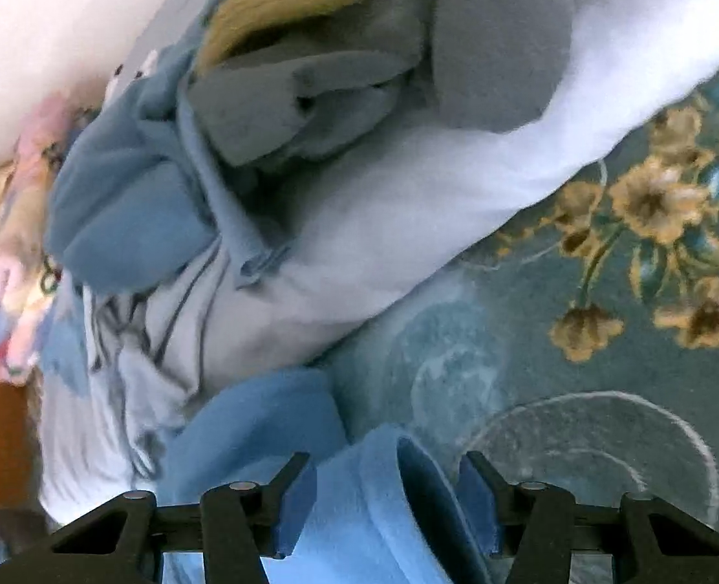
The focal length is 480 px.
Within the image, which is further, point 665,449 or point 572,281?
point 572,281

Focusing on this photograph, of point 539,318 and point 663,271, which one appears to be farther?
point 539,318

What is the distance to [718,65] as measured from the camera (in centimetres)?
16.1

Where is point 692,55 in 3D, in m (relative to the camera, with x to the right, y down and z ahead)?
(0.143, -0.111, 0.158)

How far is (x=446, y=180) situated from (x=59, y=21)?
1513mm

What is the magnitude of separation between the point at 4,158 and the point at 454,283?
1.804 metres

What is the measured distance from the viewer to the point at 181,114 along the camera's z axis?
24.8 cm

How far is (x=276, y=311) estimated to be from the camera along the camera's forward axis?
0.882 ft

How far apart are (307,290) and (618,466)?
0.572ft

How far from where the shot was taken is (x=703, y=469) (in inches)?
5.27

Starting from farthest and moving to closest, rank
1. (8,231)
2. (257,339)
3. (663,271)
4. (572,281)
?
(8,231)
(257,339)
(572,281)
(663,271)

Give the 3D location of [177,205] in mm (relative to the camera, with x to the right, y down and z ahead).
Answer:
(-120, -59, 302)

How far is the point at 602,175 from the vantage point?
0.649 feet

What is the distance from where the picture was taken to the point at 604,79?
17.2cm

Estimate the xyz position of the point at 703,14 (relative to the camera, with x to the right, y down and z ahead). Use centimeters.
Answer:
(14.5, -12.9, 14.6)

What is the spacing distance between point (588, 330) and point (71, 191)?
32.1 centimetres

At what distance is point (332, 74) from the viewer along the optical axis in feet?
0.625

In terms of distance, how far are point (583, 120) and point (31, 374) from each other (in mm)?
1186

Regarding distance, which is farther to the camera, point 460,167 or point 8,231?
point 8,231

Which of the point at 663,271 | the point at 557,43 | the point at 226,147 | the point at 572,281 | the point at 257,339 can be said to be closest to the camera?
the point at 557,43

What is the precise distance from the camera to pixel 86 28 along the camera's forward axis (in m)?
1.142

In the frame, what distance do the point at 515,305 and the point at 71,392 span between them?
1.713ft

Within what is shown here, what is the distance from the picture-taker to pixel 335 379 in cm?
27.8
